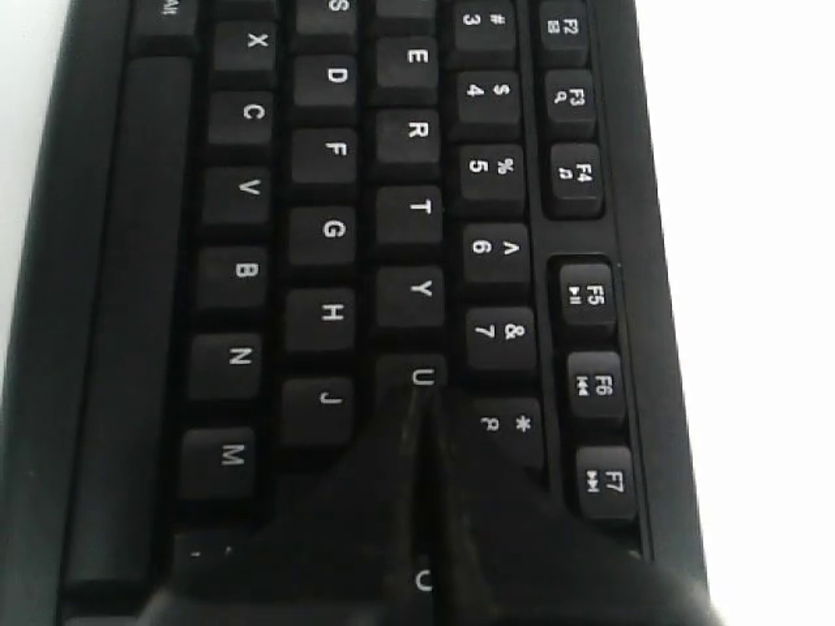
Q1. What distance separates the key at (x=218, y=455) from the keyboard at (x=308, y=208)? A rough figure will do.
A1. ~0.05m.

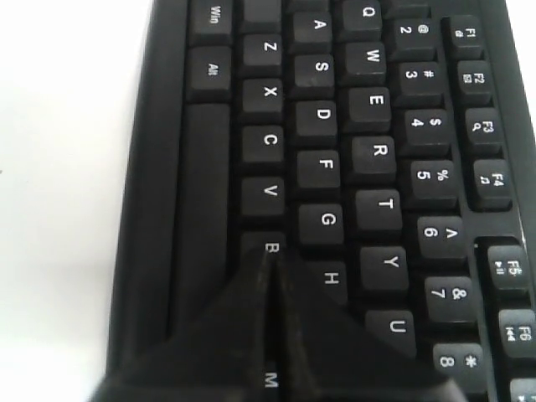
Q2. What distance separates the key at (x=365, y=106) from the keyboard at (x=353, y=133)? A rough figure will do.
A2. ~0.01m.

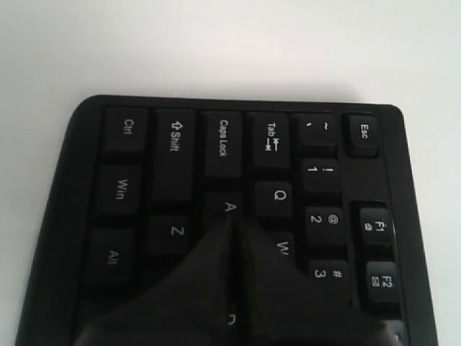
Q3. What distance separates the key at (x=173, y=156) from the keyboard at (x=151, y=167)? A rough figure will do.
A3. ~0.01m.

